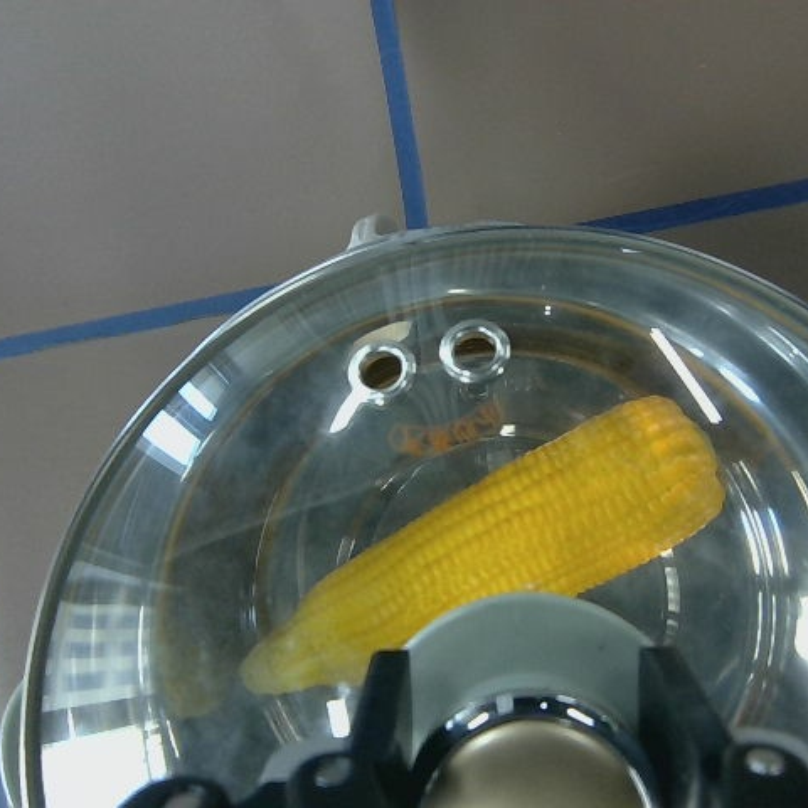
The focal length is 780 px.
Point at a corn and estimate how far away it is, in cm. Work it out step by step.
Pixel: (608, 495)
Edges: (248, 686), (708, 443)
Apparent size = √((708 - 248)² + (686 - 443)²) = 520 px
Real size ≈ 16.8 cm
Depth = focal length · real size / apparent size = 780 · 16.8 / 520 = 25.2 cm
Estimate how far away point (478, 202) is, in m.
0.354
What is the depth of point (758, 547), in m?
0.246
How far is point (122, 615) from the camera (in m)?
0.223
